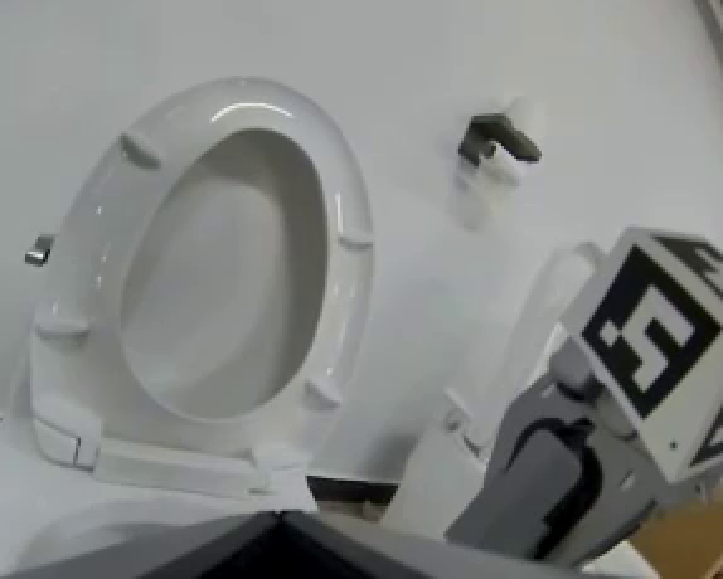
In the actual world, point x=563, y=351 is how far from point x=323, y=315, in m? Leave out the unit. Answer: 0.275
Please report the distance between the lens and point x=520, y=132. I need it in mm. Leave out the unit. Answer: 849
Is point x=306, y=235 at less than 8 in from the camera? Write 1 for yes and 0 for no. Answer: 0
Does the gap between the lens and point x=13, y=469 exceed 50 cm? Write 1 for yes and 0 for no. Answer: 0
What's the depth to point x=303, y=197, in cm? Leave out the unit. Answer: 43.4
